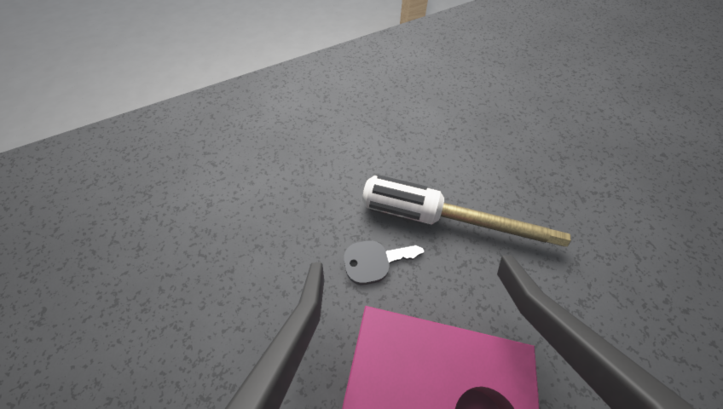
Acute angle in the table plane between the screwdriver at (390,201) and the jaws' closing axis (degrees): 19 deg
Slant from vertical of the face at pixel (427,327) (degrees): 90 deg
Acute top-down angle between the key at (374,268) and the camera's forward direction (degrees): 78 deg
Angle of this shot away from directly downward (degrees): 34 deg
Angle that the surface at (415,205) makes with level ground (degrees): 54 deg
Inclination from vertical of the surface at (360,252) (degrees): 90 deg
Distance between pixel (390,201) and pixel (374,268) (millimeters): 35 mm
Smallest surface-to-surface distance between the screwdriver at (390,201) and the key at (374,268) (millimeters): 13 mm
